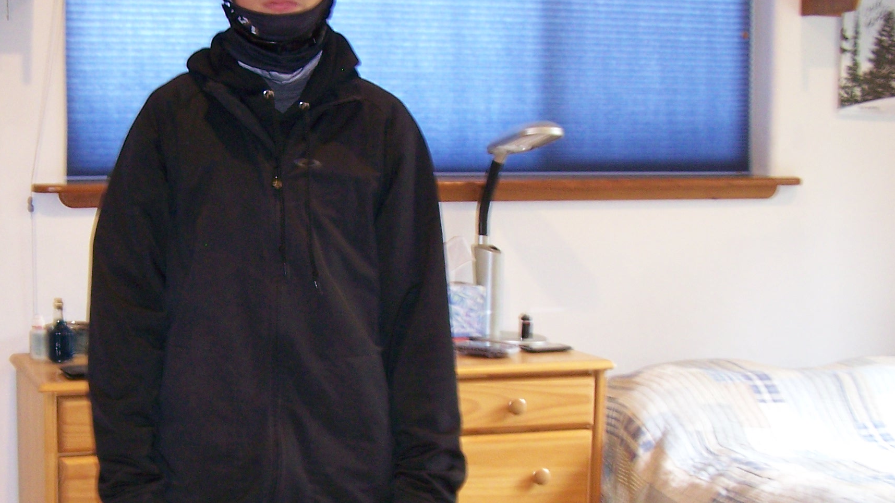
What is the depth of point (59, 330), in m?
3.581
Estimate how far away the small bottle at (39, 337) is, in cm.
366.0
